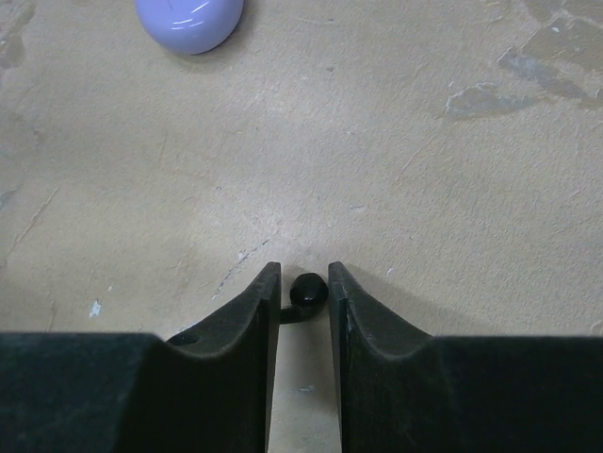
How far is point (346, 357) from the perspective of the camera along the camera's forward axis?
0.284 feet

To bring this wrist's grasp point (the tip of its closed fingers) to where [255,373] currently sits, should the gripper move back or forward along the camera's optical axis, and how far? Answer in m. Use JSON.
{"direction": "back", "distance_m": 0.071}

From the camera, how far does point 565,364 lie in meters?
0.033

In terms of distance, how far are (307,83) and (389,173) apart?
5.4 centimetres

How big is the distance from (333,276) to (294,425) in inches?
2.76

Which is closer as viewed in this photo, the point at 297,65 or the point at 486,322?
the point at 486,322

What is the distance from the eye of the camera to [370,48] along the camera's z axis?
158 mm

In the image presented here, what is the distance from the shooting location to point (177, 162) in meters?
0.173

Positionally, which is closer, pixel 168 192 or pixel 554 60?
pixel 554 60

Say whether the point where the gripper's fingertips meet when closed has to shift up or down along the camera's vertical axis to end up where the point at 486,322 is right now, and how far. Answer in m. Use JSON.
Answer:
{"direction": "down", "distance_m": 0.019}

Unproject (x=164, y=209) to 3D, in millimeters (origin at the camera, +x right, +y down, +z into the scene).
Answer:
(-67, -10, 173)

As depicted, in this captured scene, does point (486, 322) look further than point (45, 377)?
Yes

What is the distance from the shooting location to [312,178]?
0.521 feet

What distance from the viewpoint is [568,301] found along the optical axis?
0.443ft

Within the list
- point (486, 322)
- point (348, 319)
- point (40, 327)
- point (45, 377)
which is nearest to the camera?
point (45, 377)

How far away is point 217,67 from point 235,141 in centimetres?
3.7

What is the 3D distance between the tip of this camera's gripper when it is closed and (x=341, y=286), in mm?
38

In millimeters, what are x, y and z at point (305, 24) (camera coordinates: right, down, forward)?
(-1, -93, 165)

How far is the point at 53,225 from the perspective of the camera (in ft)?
0.608

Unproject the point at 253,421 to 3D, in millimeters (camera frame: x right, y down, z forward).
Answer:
(-11, 40, 78)

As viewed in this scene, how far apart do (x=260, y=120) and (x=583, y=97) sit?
0.424 feet

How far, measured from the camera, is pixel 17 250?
0.189 meters

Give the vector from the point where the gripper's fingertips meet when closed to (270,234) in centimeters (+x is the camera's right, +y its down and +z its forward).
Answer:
(-1.5, -1.4, 1.1)

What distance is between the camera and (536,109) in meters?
0.142

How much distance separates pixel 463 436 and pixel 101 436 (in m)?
0.030

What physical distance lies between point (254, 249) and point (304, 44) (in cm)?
9.4

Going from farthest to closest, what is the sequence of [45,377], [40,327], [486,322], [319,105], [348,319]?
[40,327], [319,105], [486,322], [348,319], [45,377]
